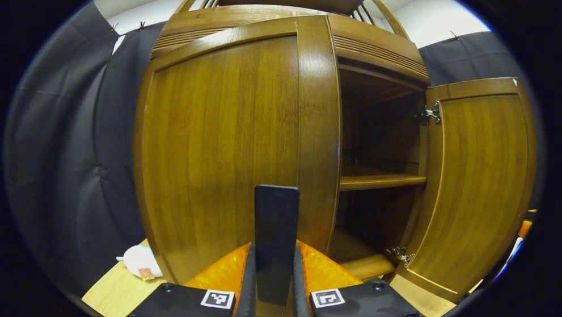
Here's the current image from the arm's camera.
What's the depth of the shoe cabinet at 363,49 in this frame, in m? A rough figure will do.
0.25 m
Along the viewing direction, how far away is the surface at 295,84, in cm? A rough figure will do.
15 cm
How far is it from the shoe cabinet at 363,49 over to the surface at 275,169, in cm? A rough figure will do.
29 cm
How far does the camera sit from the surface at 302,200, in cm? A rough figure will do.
15 cm
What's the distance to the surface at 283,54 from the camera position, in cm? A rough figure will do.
15 cm
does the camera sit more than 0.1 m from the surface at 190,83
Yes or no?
Yes
